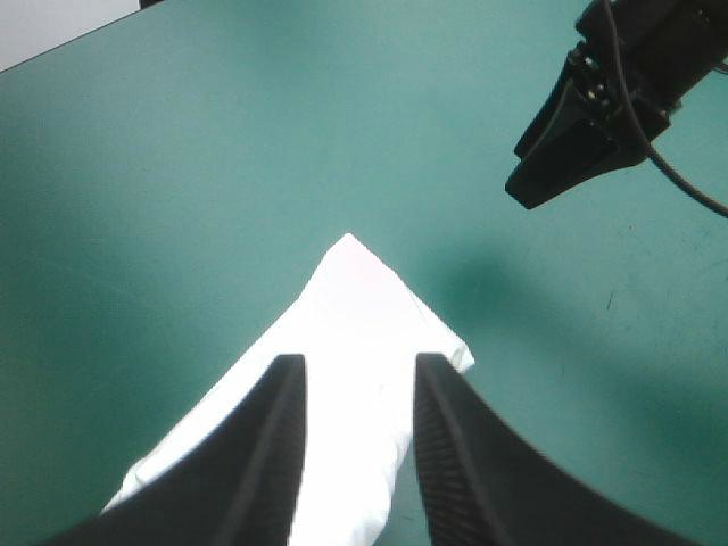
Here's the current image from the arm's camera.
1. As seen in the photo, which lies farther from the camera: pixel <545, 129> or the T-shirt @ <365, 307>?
Looks like the T-shirt @ <365, 307>.
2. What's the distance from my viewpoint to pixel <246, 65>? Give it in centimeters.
I'd say 57.4cm.
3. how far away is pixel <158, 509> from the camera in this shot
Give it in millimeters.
Roughly 65mm.
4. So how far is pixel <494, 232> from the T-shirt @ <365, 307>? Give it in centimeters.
Looks like 13.5cm.
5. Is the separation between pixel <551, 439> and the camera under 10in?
No.
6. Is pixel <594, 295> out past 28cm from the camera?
Yes.
